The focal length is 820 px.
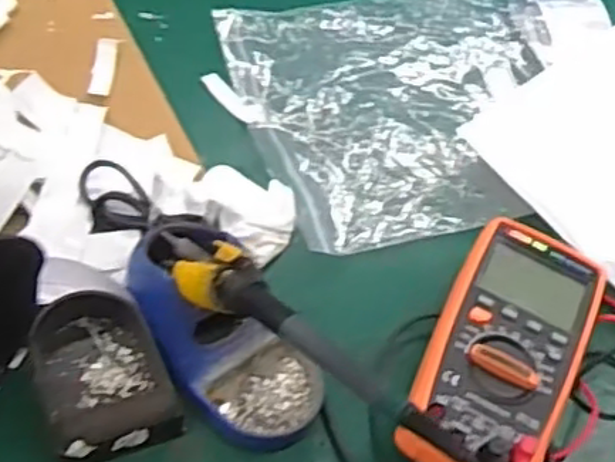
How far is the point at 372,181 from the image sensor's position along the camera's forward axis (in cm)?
62.0

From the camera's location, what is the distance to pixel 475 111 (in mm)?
644

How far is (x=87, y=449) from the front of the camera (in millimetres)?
448

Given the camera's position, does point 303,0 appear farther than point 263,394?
Yes

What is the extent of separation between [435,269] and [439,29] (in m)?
0.232

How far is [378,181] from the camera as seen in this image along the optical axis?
0.621 m

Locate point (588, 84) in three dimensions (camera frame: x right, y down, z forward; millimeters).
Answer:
(223, -115, 677)

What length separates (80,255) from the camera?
1.760 feet

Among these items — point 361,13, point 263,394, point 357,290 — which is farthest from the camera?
point 361,13

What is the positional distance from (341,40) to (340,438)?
337 mm

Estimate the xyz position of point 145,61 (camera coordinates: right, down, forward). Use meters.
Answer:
(-0.128, -0.132, 0.655)

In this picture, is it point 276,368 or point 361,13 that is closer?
point 276,368

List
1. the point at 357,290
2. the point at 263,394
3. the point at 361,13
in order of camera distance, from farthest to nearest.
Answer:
1. the point at 361,13
2. the point at 357,290
3. the point at 263,394

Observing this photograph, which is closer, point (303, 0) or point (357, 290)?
point (357, 290)

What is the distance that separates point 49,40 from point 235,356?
0.998 feet

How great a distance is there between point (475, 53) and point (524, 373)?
0.291m

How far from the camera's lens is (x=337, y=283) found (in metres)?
0.564

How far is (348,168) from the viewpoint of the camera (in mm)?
621

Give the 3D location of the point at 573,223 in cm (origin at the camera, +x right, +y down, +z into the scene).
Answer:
(18.6, -0.4, 58.9)

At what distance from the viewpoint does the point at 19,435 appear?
0.464 metres

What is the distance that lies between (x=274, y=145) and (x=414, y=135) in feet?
0.361

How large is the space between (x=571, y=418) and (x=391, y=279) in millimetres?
151

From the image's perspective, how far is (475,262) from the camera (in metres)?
0.548
